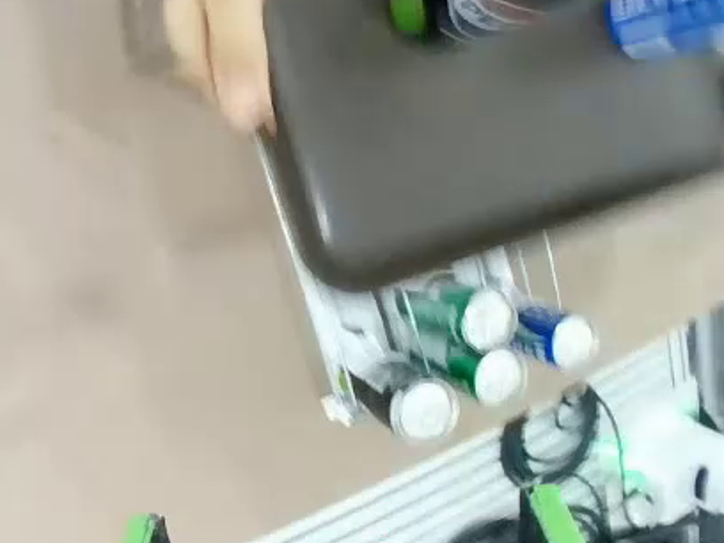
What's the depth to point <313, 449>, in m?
0.615 meters
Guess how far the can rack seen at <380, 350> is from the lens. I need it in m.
0.566 meters
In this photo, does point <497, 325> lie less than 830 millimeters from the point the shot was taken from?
yep
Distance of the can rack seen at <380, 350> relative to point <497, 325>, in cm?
11.2 centimeters
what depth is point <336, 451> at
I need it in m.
0.625 meters
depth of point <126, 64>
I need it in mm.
517 millimeters
